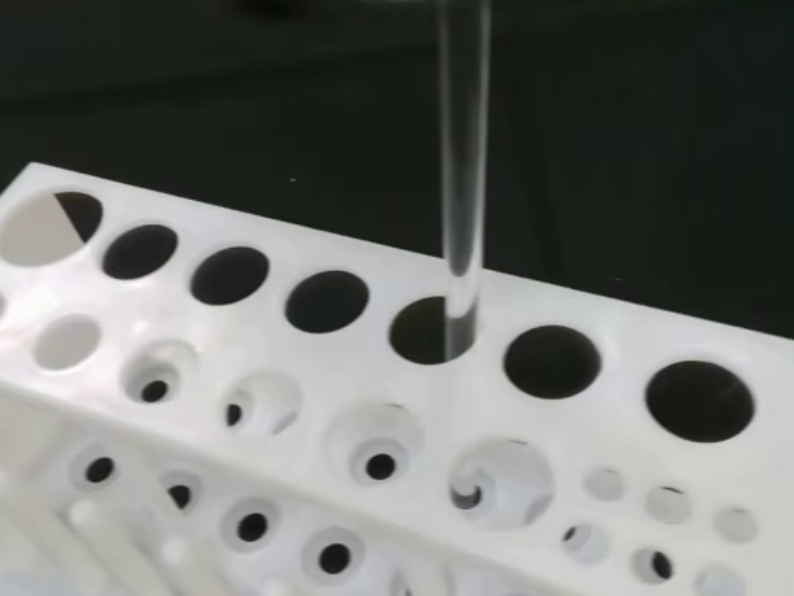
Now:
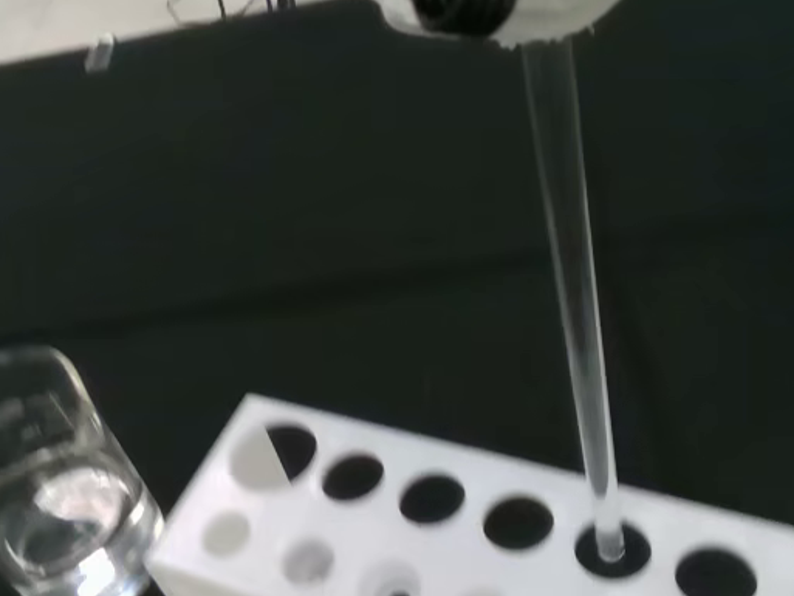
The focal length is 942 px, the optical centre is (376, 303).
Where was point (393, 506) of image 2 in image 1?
[181, 284]
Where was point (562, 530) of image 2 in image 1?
[378, 310]
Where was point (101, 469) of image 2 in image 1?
out of view
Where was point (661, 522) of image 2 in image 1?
[500, 302]
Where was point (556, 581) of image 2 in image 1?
[359, 363]
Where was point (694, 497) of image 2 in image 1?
hidden
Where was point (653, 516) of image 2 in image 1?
[488, 292]
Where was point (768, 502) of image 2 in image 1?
hidden
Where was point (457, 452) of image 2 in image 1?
[269, 225]
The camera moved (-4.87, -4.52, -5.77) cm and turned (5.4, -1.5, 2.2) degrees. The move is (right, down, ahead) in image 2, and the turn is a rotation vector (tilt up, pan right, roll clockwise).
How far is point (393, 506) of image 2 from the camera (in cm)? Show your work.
Match in image 1: (181, 284)
Lens distortion: small
Corrected for the turn = (181, 284) rotated by (-5.4, 1.5, -2.2) degrees = (207, 380)
Disparity in x = 207 − 393 = -186 px
Pixels from centre = 207 − 376 = -169 px
Depth = (focal length × move right − pixels from centre × move ahead) / disparity = (942 × (-4.87) − (-169) × (-5.77)) / (-186) = (-4587.54 − 975.13) / (-186) = -5562.67 / (-186) = 29.9 cm
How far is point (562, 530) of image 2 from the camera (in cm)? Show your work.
Match in image 1: (378, 310)
Lens distortion: small
Corrected for the turn = (378, 310) rotated by (-5.4, 1.5, -2.2) degrees = (405, 399)
Disparity in x = 405 − 562 = -157 px
Pixels from centre = 405 − 376 = 29 px
Depth = (focal length × move right − pixels from centre × move ahead) / disparity = (942 × (-4.87) − 29 × (-5.77)) / (-157) = (-4587.54 − (-167.33)) / (-157) = -4420.21 / (-157) = 28.2 cm
